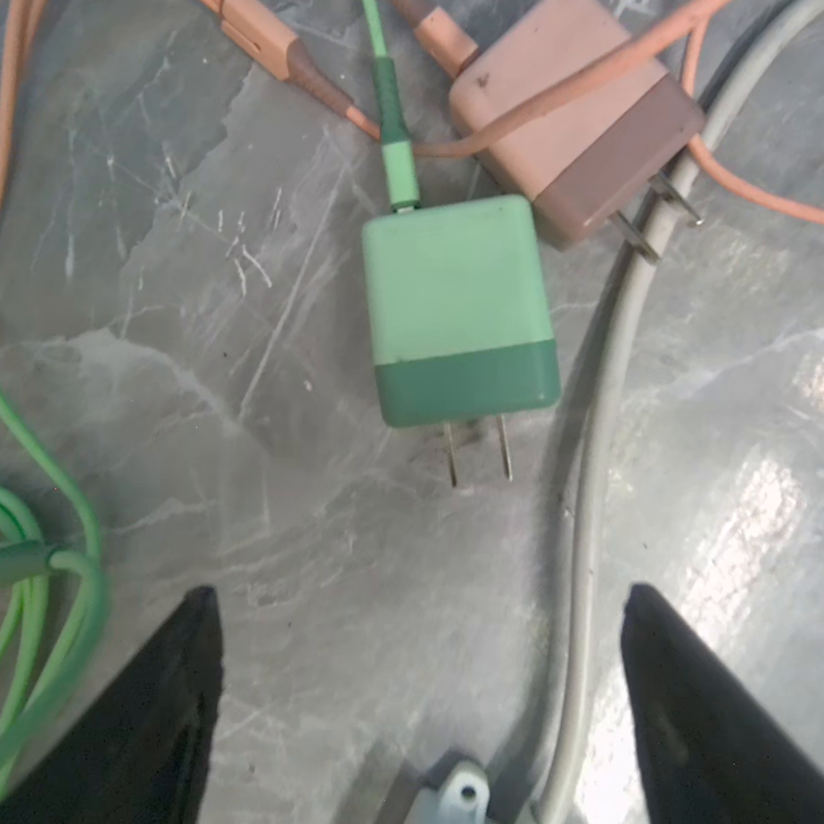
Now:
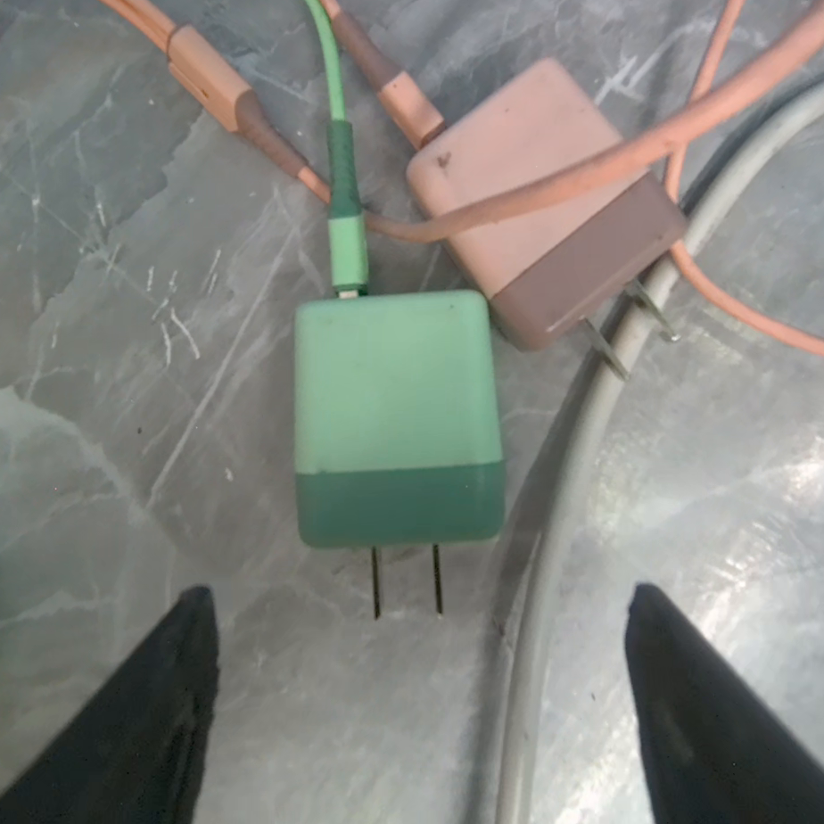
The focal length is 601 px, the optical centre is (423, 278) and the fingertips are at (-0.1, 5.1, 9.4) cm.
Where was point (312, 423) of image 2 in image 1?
[385, 321]
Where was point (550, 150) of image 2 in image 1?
[575, 56]
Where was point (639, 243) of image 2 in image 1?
[663, 138]
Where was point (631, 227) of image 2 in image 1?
[654, 125]
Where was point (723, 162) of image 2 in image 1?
[734, 63]
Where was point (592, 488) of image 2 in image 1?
[633, 367]
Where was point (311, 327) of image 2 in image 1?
[377, 239]
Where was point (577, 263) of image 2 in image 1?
[607, 162]
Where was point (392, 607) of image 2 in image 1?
[463, 485]
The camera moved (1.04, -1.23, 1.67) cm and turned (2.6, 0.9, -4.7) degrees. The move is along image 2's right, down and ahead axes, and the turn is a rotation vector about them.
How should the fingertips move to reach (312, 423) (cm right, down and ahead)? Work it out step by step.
In image 1: (385, 321)
Lens distortion: small, but non-square pixels can throw off triangulation
Depth by eye: about 11.9 cm
Right of the camera: about -2.2 cm
Down from the camera: about 2.7 cm
Offset = (right, down, depth) - fingertips = (-2.2, 2.7, 11.9) - (-0.1, 5.1, 9.4) = (-2.1, -2.4, 2.5) cm
Would closing now pinch that exact spot? no
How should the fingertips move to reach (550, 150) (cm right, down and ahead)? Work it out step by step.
In image 1: (575, 56)
Lens distortion: small, but non-square pixels can throw off triangulation
Depth by eye: about 12.2 cm
Right of the camera: about 2.6 cm
Down from the camera: about -2.4 cm
Offset = (right, down, depth) - fingertips = (2.6, -2.4, 12.2) - (-0.1, 5.1, 9.4) = (2.7, -7.5, 2.8) cm
Would closing now pinch that exact spot? no
